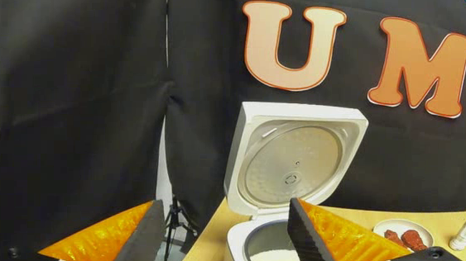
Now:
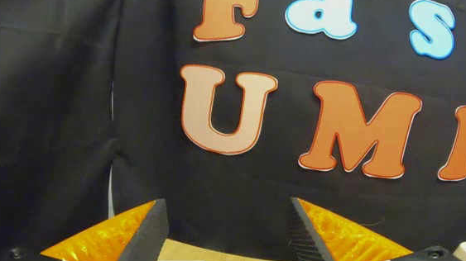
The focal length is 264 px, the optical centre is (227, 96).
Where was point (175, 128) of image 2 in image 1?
[236, 68]
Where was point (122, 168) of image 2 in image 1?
[176, 114]
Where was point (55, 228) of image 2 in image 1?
[108, 184]
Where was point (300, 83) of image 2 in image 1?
[367, 18]
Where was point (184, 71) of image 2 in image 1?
[248, 7]
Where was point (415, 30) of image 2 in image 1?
out of view
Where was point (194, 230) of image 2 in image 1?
hidden
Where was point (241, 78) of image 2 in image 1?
[309, 12]
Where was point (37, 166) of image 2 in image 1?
[94, 111]
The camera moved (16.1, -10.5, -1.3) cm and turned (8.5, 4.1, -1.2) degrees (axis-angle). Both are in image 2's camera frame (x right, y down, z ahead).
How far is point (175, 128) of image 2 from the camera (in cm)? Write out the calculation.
Match in image 1: (236, 68)
Lens distortion: too large to triangulate
Depth ≈ 91.3 cm
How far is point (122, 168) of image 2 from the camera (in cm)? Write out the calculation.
Match in image 1: (176, 114)
Lens distortion: too large to triangulate
Depth ≈ 95.1 cm
